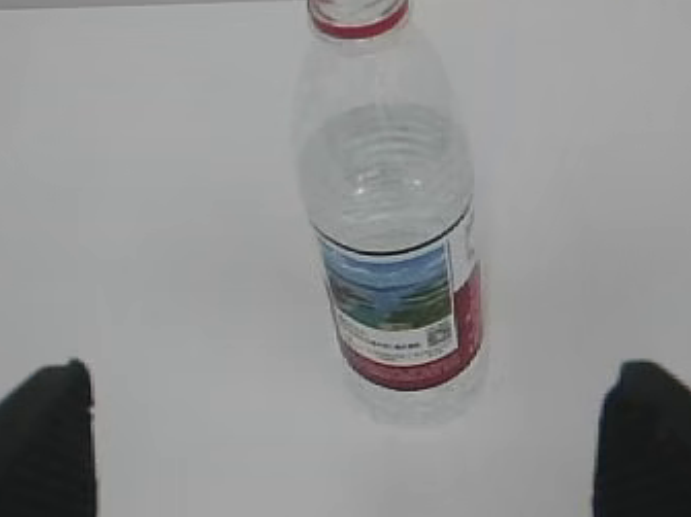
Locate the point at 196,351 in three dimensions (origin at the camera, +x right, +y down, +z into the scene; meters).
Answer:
(-0.071, 0.044, 0.486)

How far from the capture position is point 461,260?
372mm

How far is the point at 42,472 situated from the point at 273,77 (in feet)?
1.705

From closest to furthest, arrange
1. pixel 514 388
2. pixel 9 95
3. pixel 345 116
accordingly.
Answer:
pixel 345 116
pixel 514 388
pixel 9 95

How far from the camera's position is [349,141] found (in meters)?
0.335

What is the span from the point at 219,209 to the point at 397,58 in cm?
24.5

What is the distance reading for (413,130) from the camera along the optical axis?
33.4 centimetres

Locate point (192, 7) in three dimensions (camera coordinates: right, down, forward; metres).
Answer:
(-0.101, -0.166, 0.660)

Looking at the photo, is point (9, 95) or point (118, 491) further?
point (9, 95)

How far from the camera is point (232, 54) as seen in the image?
24.53 inches

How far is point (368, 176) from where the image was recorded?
34.0cm

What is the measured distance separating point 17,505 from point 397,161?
253mm

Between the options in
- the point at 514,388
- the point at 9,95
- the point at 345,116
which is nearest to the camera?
the point at 345,116

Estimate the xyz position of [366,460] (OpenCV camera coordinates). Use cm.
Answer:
(0.9, 8.6, 43.9)

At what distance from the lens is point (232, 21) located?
644 millimetres

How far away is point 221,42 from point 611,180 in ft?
0.856

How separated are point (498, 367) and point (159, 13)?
346 mm

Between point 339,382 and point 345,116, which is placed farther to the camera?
point 339,382

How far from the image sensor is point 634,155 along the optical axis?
52.9 cm

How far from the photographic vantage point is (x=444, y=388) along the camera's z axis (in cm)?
42.1

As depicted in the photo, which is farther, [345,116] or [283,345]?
[283,345]

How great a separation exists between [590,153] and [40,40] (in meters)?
0.362

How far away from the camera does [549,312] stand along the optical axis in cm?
47.4
